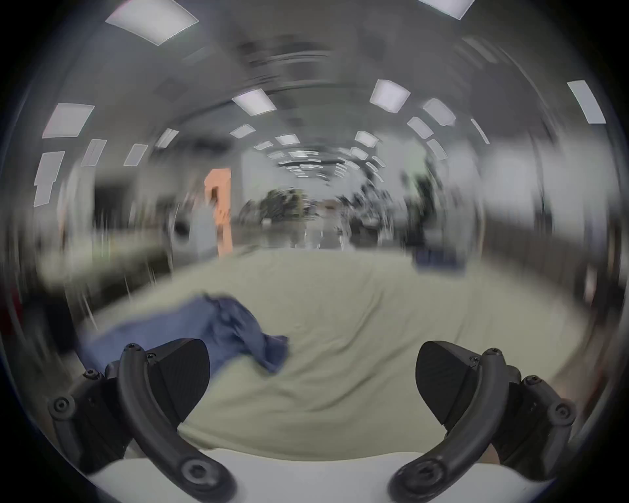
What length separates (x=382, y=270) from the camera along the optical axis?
2.985 feet

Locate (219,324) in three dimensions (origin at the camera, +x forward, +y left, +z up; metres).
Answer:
(0.369, 0.215, -0.165)

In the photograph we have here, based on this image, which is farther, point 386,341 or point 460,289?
point 460,289

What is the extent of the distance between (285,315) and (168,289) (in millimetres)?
402

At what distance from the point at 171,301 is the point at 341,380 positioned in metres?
0.497

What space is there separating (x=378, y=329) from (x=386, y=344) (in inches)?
2.41

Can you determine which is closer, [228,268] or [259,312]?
[259,312]

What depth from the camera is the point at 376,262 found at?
1036mm

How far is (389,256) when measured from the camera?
3.888 feet

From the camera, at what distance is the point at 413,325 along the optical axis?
1.550 feet

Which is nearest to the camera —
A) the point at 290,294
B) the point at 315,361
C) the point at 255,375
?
the point at 255,375

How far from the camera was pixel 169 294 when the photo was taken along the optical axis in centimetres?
45.6

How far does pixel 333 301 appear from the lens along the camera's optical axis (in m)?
0.575

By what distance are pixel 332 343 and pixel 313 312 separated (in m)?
0.126

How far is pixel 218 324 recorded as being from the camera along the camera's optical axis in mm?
371

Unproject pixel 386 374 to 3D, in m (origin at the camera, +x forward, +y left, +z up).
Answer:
(0.306, -0.145, -0.247)

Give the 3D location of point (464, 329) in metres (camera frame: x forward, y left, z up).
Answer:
(0.442, -0.486, -0.251)

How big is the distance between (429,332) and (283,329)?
1.347 feet

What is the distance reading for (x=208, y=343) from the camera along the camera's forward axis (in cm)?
31.2

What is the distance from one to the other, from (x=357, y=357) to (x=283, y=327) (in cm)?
18.9

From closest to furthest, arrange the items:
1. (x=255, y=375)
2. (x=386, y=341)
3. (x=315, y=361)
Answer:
(x=255, y=375)
(x=315, y=361)
(x=386, y=341)

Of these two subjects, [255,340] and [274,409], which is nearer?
[274,409]

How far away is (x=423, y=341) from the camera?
1.320 feet
